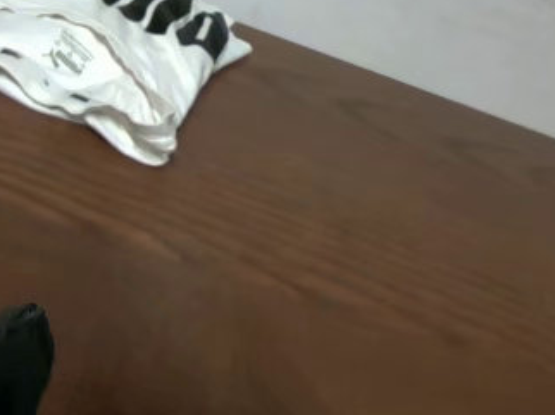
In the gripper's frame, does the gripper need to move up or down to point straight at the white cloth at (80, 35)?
Down.
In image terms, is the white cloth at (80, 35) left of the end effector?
Yes.
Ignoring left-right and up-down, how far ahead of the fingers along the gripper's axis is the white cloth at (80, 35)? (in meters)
0.340 m.
